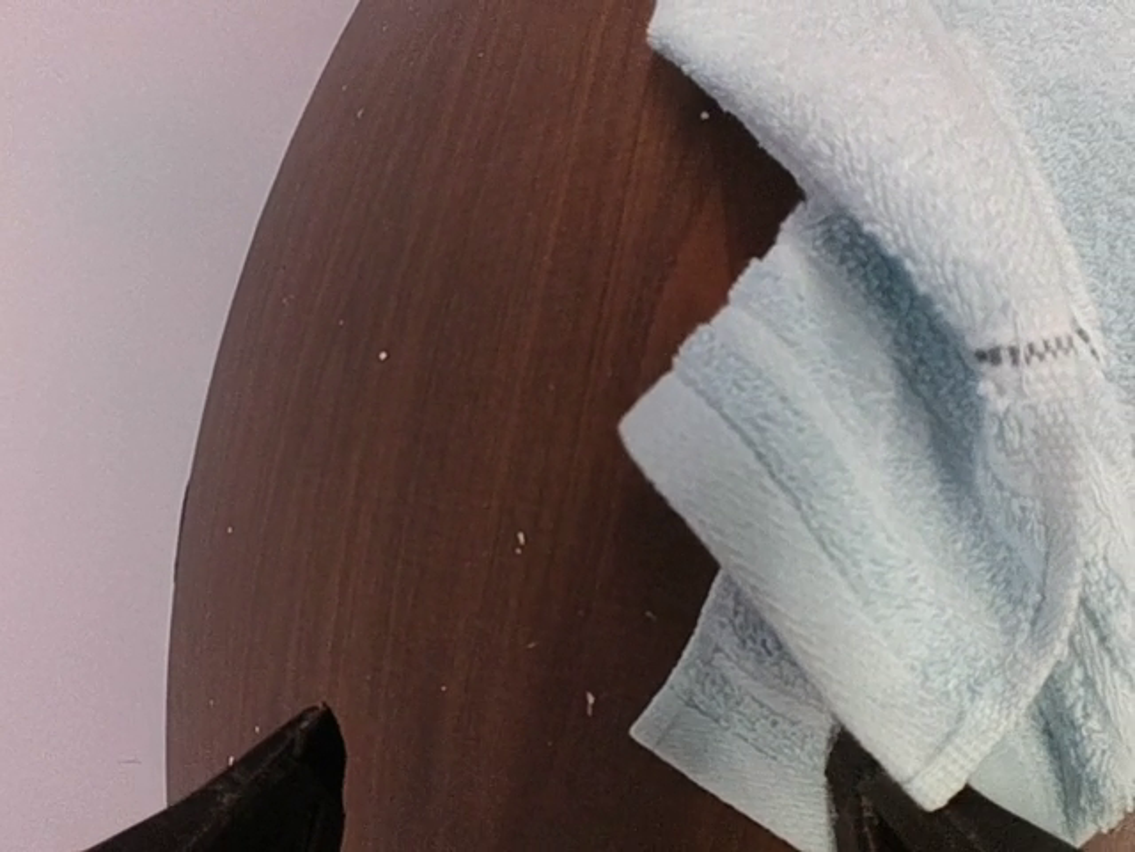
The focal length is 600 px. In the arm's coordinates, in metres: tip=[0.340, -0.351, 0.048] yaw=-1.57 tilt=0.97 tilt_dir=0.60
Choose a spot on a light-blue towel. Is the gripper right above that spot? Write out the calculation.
Light-blue towel: at (889, 435)
Where the gripper would land: (683, 730)
Gap right in the picture ≈ 0.051 m
Gap up in the picture ≈ 0.052 m
Picture right, in the arm's axes = (cos(yaw), sin(yaw)) = (cos(-1.57), sin(-1.57)) = (0.001, -1.000)
Picture up, in the arm's axes = (-sin(yaw), cos(yaw)) = (1.000, 0.001)
Move = gap right × picture right + gap up × picture up = 0.051 × (0.001, -1.000) + 0.052 × (1.000, 0.001) = (0.052, -0.051) m
Goal = tip + move = (0.340, -0.351) + (0.052, -0.051) = (0.392, -0.402) m
Distance to move = √(0.052² + (-0.051)²) = 0.073 m
Lined up (within 0.02 m)? 0.073 ≥ 0.02, so no
